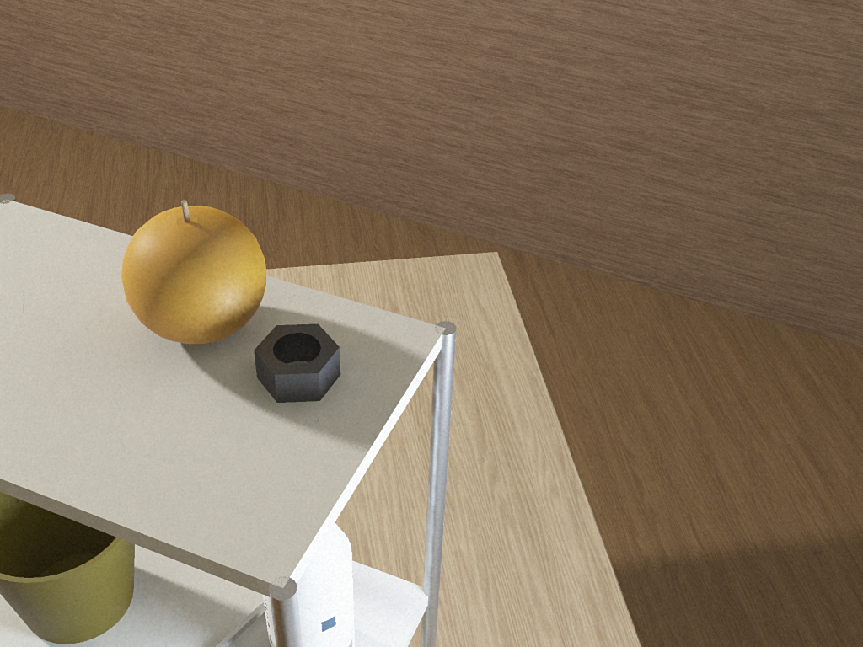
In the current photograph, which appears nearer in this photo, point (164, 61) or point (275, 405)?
point (275, 405)

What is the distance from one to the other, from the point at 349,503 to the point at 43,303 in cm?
77.0

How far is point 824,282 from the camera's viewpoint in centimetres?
261.9

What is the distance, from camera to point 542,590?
1.126 metres

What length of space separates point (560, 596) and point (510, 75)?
5.869 feet

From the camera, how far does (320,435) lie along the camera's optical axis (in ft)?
1.382

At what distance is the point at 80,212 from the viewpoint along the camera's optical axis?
3.044 m

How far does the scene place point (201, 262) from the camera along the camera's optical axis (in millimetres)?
424

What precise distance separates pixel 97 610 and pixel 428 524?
191 mm

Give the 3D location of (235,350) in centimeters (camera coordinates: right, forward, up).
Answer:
(-9.0, 46.0, -1.2)

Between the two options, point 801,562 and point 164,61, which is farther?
point 164,61

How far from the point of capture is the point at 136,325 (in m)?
0.470

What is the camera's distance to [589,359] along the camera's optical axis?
8.586 ft

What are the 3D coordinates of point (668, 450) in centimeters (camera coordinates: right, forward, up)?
(56.2, 238.3, -30.0)

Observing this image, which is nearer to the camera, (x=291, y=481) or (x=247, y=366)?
(x=291, y=481)

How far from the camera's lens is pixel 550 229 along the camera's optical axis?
2.874 metres

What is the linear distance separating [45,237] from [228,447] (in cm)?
18.5
